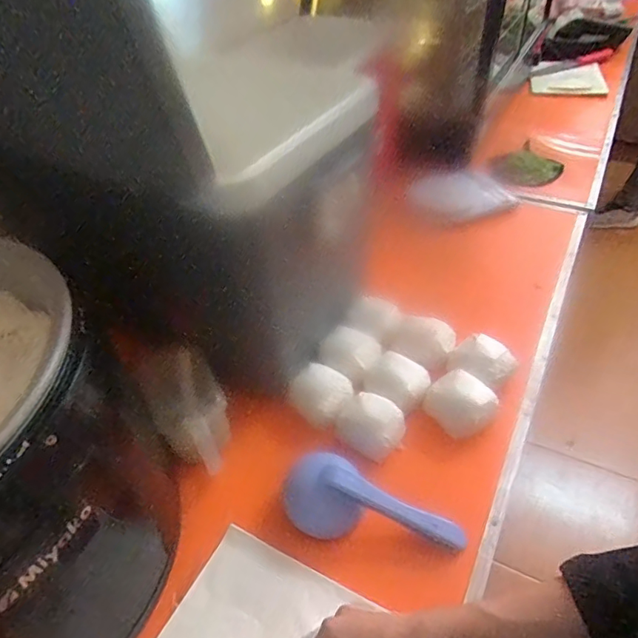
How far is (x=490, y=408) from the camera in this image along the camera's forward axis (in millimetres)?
629

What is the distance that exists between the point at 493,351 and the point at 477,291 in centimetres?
65.0

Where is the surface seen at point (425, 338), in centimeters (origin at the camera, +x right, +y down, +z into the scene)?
(15.5, 2.8, 71.9)

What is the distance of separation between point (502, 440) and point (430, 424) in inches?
3.60

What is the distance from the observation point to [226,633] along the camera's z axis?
1.646 ft

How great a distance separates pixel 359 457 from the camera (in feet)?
2.08

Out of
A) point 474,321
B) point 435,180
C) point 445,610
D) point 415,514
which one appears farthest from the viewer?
point 474,321

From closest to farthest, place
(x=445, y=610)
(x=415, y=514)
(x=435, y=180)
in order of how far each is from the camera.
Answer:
1. (x=445, y=610)
2. (x=415, y=514)
3. (x=435, y=180)

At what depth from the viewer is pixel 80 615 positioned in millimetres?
481

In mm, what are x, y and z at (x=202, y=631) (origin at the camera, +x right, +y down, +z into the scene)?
(-119, 318, 506)

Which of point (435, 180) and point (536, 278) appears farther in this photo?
point (536, 278)

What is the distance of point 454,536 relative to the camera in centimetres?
53.5

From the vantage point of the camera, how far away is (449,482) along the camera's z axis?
0.65 metres

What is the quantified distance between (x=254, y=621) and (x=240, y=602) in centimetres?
2.5

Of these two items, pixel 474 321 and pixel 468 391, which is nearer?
pixel 468 391

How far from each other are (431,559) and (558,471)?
106.6cm

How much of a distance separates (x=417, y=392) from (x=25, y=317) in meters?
0.46

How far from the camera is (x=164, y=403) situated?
60.2 centimetres

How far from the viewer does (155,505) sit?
1.801 feet

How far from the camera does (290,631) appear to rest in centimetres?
48.8

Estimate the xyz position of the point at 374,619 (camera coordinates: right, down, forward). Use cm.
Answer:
(4.6, 25.2, 41.7)

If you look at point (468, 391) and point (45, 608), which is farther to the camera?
point (468, 391)

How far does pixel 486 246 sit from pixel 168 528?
2.935ft
